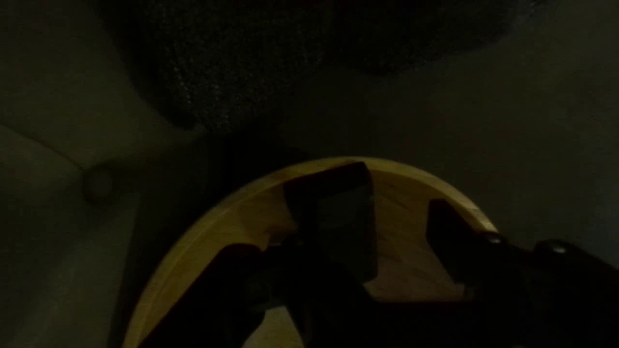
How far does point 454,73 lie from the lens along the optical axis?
0.30m

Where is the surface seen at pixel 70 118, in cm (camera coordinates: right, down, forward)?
(-11.3, -2.7, 16.6)

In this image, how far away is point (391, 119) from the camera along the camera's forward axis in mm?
311

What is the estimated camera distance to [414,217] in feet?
0.99

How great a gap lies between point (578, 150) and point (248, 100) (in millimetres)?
331

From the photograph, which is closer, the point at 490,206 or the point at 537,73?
the point at 537,73

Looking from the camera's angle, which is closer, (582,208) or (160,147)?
(160,147)

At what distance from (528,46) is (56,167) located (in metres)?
0.35

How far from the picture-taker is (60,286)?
0.17m

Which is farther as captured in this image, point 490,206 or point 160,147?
point 490,206

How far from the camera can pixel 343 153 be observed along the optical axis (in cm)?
31.5

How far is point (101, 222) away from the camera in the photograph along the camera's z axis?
199mm

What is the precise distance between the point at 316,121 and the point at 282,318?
191mm

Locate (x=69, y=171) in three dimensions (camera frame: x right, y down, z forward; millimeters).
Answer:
(-118, -2, 173)

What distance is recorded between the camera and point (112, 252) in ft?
0.68

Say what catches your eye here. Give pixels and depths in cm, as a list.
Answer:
- remote [345,227]: 23.0 cm

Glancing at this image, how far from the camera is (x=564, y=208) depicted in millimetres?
375

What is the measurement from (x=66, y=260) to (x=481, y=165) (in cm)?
33.2
